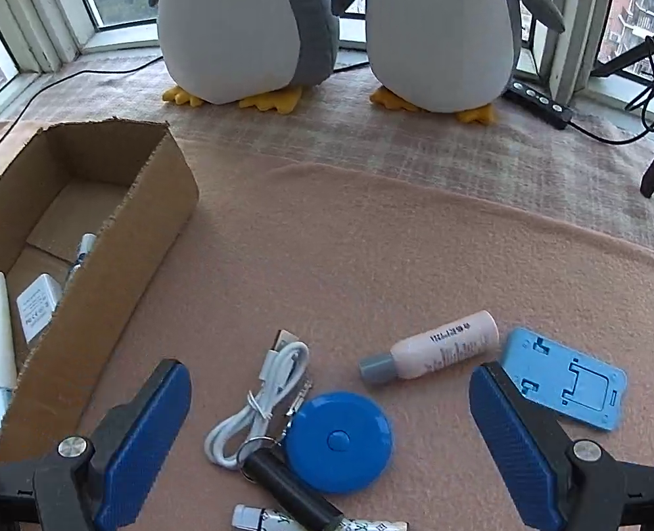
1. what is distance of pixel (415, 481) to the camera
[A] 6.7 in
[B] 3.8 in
A
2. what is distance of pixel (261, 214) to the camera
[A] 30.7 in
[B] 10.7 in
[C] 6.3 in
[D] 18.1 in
B
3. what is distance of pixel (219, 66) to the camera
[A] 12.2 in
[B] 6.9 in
A
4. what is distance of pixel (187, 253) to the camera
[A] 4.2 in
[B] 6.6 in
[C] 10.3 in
C
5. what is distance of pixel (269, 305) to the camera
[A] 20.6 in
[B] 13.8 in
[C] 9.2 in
C
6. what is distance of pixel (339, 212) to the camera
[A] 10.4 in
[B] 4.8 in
A
